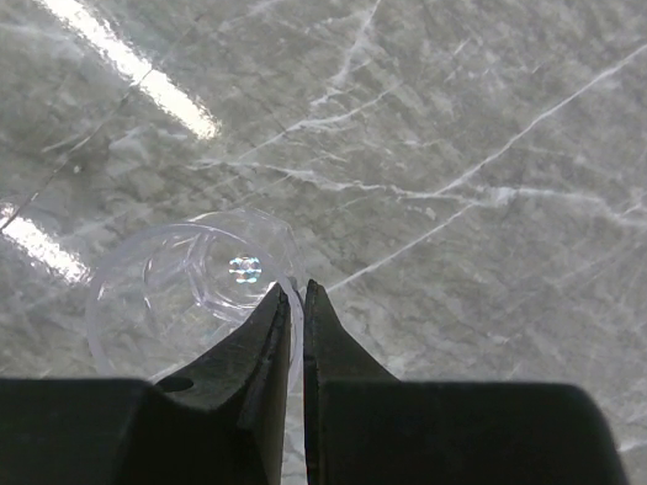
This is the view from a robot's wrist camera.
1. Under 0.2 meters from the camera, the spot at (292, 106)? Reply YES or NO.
NO
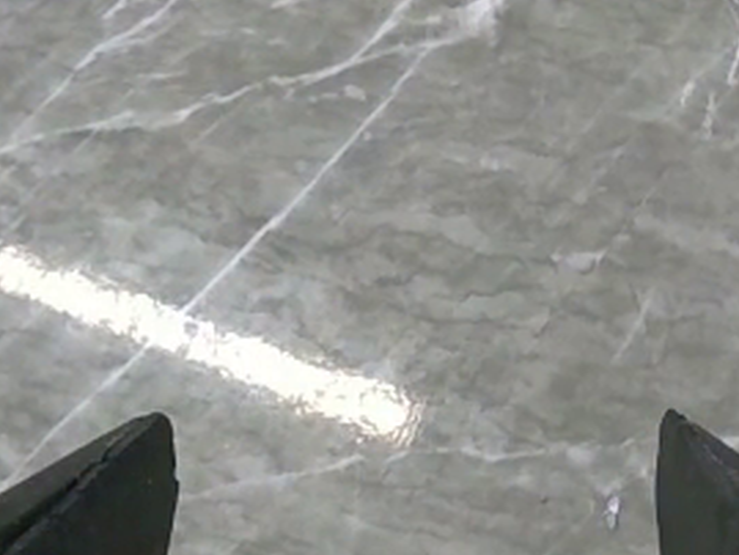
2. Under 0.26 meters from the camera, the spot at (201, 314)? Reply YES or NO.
NO
